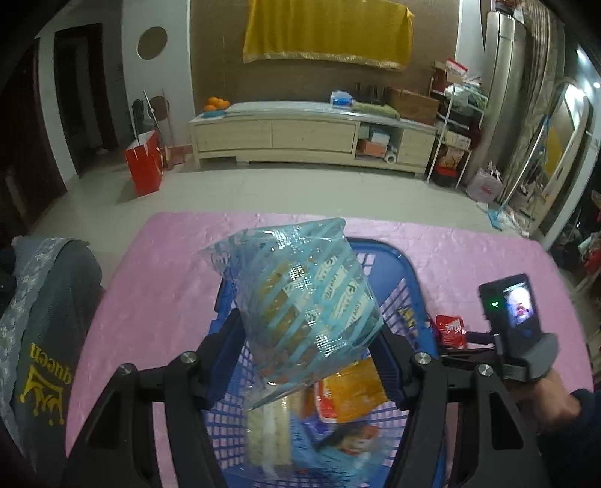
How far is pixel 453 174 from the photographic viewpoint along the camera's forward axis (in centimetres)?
140.6

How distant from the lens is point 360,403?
0.590 feet

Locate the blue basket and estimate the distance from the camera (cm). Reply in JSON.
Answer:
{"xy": [407, 282], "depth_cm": 19.9}

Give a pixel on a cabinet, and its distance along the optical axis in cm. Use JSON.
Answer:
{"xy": [311, 135], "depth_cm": 134.3}

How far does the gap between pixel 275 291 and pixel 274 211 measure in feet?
3.596

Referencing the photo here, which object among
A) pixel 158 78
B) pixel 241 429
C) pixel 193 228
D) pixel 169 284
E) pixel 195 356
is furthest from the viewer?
pixel 158 78

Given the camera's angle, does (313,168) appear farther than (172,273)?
Yes

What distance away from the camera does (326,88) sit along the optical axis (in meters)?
1.373

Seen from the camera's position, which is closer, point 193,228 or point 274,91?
point 193,228

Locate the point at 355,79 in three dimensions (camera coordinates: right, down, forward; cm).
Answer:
(37.0, -125.0, 130.2)

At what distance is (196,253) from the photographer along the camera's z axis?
373 mm

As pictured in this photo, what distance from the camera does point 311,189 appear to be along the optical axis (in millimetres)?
1317

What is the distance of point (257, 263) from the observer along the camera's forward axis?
0.335 feet

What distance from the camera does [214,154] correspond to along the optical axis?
1415mm

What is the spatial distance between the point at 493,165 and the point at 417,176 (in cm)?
69.5

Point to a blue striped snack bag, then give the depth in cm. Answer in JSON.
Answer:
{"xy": [300, 296], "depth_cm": 9.6}

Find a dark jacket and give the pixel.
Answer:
[41, 338]

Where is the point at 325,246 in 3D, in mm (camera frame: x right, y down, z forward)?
(11, -2, 112)

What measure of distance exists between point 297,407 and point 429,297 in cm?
26.9

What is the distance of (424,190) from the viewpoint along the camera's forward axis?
141.9 centimetres

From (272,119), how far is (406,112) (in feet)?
2.971
